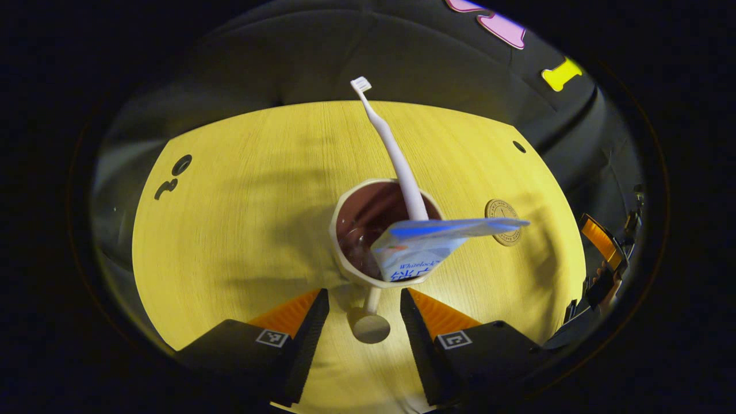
Which of the spot at 471,330 and the spot at 261,112 is at the greater distance from the camera?
Answer:
It would be the spot at 261,112.
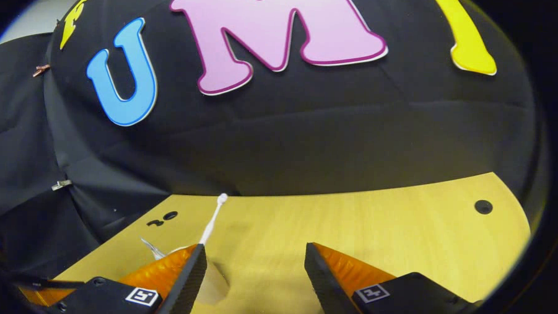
Which of the spot at 194,170 and the cup at pixel 215,287 is at the greater distance from the camera?
Answer:
It would be the spot at 194,170.
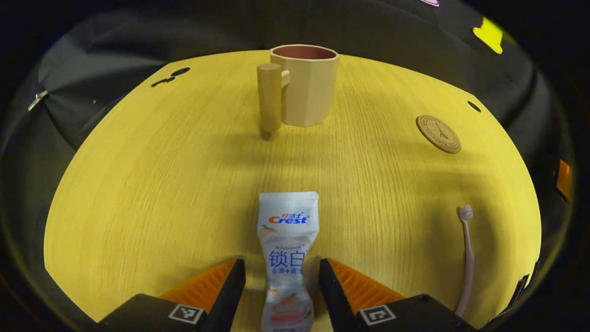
Which of the white toothpaste tube at pixel 287,244 and the yellow wooden desktop at pixel 153,189 is at the greater distance from the camera?
Answer:
It would be the yellow wooden desktop.
